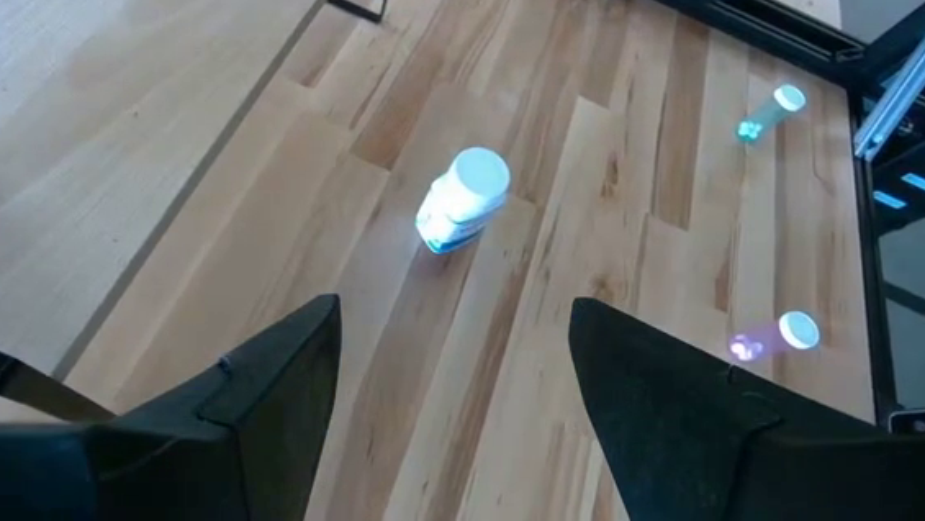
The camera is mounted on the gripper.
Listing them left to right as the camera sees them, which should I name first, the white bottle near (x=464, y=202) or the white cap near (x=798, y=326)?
the white bottle
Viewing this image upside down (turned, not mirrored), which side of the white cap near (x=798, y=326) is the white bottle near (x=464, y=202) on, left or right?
right
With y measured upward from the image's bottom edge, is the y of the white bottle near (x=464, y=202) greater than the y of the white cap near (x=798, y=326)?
yes
